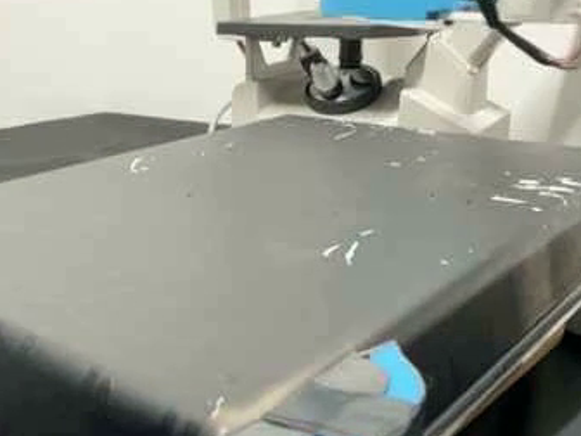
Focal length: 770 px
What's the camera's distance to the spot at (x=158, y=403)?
8.0in.
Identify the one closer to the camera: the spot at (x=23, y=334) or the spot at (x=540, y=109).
The spot at (x=23, y=334).
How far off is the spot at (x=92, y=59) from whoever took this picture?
46.8in.
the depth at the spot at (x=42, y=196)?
15.1in.
